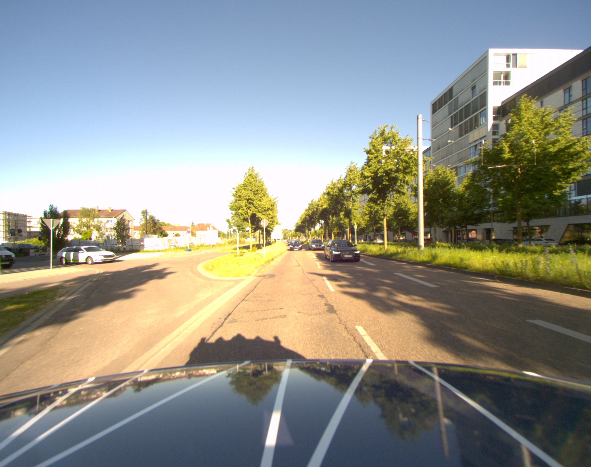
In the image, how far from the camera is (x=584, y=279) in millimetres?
5880

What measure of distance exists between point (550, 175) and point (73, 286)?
30.0 m

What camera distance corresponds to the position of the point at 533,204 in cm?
2892

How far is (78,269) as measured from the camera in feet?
50.3

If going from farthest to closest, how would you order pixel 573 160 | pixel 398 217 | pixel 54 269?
pixel 398 217 > pixel 573 160 > pixel 54 269

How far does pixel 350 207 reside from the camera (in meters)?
31.3

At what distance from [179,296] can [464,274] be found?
1032 centimetres

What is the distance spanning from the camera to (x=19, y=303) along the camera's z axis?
22.9ft

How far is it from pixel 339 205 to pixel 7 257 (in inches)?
1224

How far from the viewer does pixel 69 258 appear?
1819 cm

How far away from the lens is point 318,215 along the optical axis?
159 ft

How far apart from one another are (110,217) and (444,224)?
304 feet

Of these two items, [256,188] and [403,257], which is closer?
[403,257]

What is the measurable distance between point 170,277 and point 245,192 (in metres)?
18.0

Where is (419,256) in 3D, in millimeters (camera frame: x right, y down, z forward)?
(6998, 1296, 13502)

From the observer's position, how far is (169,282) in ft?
31.2

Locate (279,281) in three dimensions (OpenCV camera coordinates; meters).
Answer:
(-0.66, 1.96, 9.55)

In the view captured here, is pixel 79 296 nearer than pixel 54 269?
Yes

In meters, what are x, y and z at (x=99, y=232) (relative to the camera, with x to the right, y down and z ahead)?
(-56.54, -0.24, 66.49)

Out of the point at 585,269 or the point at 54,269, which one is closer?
the point at 585,269

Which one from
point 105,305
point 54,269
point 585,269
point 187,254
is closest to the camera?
point 105,305

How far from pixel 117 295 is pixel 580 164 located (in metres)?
29.9

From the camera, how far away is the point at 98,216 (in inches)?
2624
